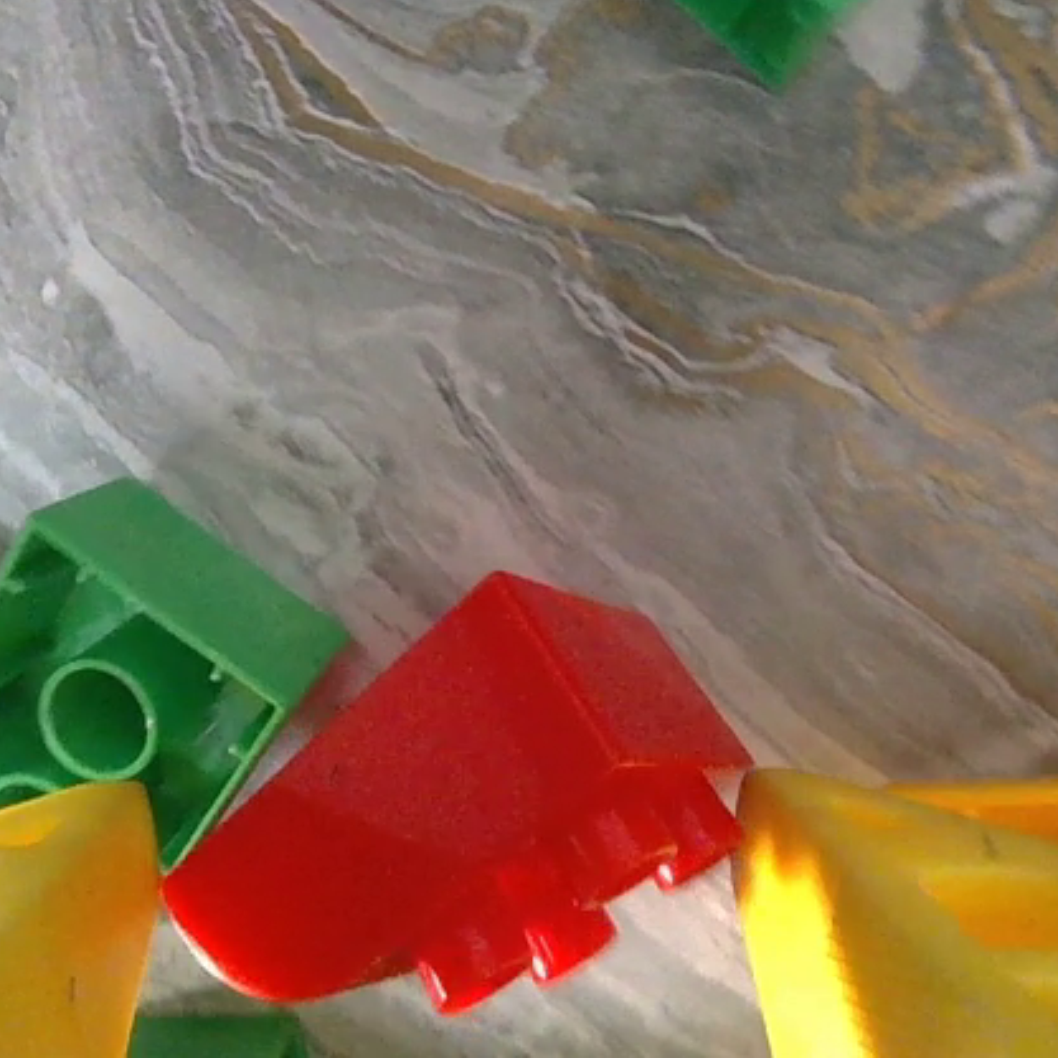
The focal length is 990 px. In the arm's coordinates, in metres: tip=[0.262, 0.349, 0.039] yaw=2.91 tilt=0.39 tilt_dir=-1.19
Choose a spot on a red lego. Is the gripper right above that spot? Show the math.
Red lego: pixel (470, 818)
Going straight down, the gripper lands at: (446, 825)
Error right in the picture: about 0.004 m
Error up in the picture: about 0.005 m
Picture right, in the arm's axes = (cos(yaw), sin(yaw)) = (cos(2.91), sin(2.91)) = (-0.973, 0.230)
Picture up, in the arm's axes = (-sin(yaw), cos(yaw)) = (-0.230, -0.973)
Move = error right * picture right + error up * picture up = 0.004 * (-0.973, 0.230) + 0.005 * (-0.230, -0.973) = (-0.005, -0.004) m
New position = tip + move = (0.262, 0.349) + (-0.005, -0.004) = (0.257, 0.345) m
Length of the move = sqrt((-0.005)^2 + (-0.004)^2) = 0.006 m
Lined up (within 0.02 m)? 0.006 < 0.02, so yes
